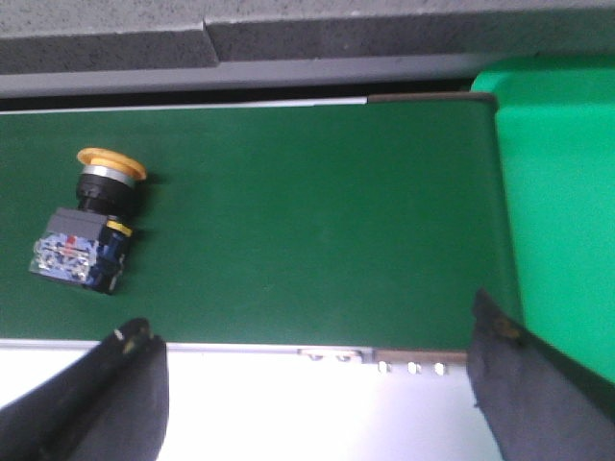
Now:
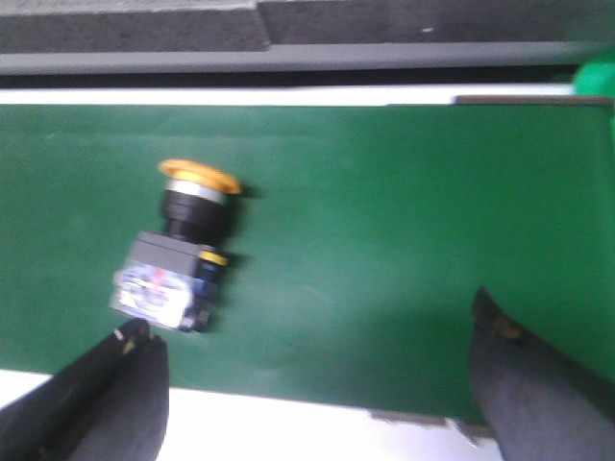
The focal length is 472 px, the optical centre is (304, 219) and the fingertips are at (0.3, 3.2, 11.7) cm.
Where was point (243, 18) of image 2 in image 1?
[194, 38]
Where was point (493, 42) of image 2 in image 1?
[401, 56]
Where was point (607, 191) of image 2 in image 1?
[488, 166]
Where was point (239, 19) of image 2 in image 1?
[191, 39]
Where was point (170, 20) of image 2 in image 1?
[133, 41]
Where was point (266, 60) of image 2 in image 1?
[216, 77]
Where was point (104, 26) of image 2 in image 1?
[75, 47]
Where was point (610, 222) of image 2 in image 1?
[490, 189]
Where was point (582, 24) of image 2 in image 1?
[470, 39]
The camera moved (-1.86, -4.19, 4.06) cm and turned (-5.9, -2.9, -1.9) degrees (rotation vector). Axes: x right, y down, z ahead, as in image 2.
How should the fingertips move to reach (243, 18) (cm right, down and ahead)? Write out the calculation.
Same point in image 1: (194, 38)
Lens distortion: small
Corrected for the turn = (194, 38) rotated by (5.9, 2.9, 1.9) degrees = (221, -21)
Shift in y = -21 - 18 = -39 px
Pixels from centre = -21 - 219 = -240 px
Depth = (focal length * move down - pixels from centre * move ahead) / shift = (472 * (-4.19) - (-240) * 4.06) / (-39) = (-1977.68 - (-974.4)) / (-39) = -1003.28 / (-39) = 25.7 cm
Right of the camera = (x - centre x) * depth / focal length = (243 - 304) * 25.7 / 472 = -3.3 cm
Down from the camera = (y - centre y) * depth / focal length = (18 - 219) * 25.7 / 472 = -10.9 cm
Offset = (right, down, depth) - fingertips = (-3.3, -10.9, 25.7) - (0.3, 3.2, 11.7) = (-3.6, -14.1, 14.0) cm
Would the fingertips close on that exact spot? no
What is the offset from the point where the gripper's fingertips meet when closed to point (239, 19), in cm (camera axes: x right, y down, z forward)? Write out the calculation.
Same point in image 1: (191, 39)
Lens distortion: small
Corrected for the turn = (191, 39) rotated by (5.9, 2.9, 1.9) degrees = (218, -20)
Shift in y = -20 - 19 = -39 px
Pixels from centre = -20 - 219 = -239 px
Depth = (focal length * move down - pixels from centre * move ahead) / shift = (472 * (-4.19) - (-239) * 4.06) / (-39) = (-1977.68 - (-970.34)) / (-39) = -1007.34 / (-39) = 25.8 cm
Right of the camera = (x - centre x) * depth / focal length = (239 - 304) * 25.8 / 472 = -3.6 cm
Down from the camera = (y - centre y) * depth / focal length = (19 - 219) * 25.8 / 472 = -10.9 cm
Offset = (right, down, depth) - fingertips = (-3.6, -10.9, 25.8) - (0.3, 3.2, 11.7) = (-3.9, -14.1, 14.1) cm
Would the fingertips close on that exact spot? no
